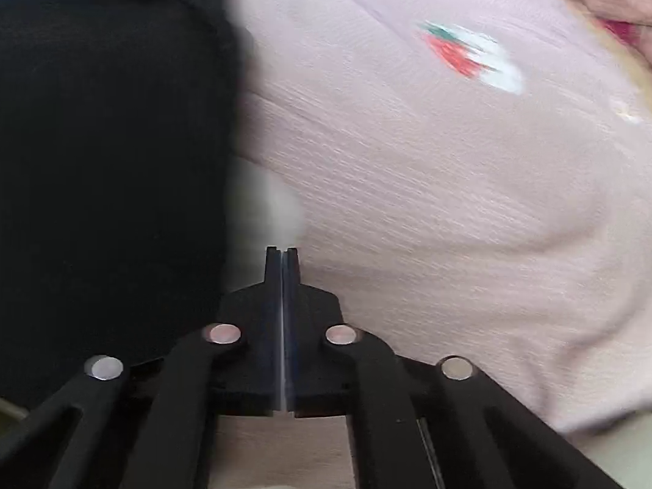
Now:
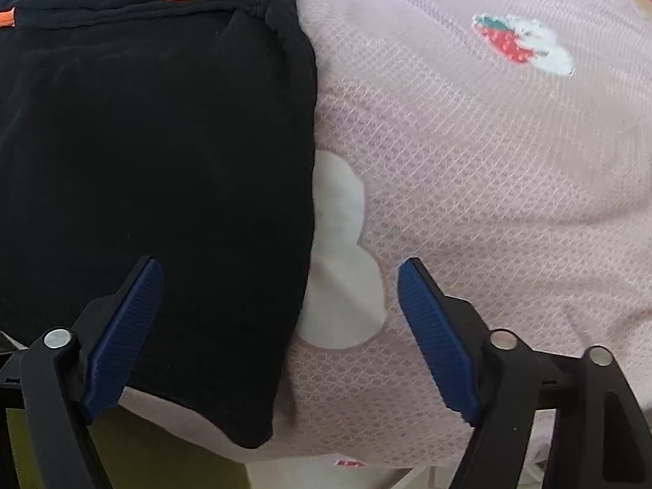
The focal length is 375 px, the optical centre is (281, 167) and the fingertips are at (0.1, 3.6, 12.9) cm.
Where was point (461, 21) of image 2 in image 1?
[409, 29]
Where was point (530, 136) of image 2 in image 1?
[476, 155]
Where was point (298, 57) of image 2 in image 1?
[232, 54]
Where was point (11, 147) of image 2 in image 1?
out of view
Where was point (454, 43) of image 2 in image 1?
[400, 51]
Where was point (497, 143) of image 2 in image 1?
[442, 161]
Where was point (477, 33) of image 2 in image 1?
[426, 42]
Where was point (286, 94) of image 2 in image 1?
[215, 96]
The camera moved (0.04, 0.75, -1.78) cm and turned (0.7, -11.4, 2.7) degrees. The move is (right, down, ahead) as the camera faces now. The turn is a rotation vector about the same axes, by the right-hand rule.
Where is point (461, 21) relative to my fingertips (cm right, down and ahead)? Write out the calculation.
Match in image 1: (409, 29)
Lens distortion: too large to triangulate
Depth by eye ≈ 26.3 cm
Right of the camera ≈ 14.7 cm
Down from the camera ≈ -11.8 cm
From the fingertips = (right, down, depth) − fingertips = (14.7, -11.8, 26.3) − (0.1, 3.6, 12.9) = (14.6, -15.4, 13.4) cm
Between the fingers? no
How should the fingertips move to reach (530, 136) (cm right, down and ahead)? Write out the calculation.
Match in image 1: (476, 155)
Lens distortion: too large to triangulate
Depth by eye ≈ 17.9 cm
Right of the camera ≈ 14.2 cm
Down from the camera ≈ -1.7 cm
From the fingertips = (right, down, depth) − fingertips = (14.2, -1.7, 17.9) − (0.1, 3.6, 12.9) = (14.1, -5.3, 5.0) cm
Between the fingers? no
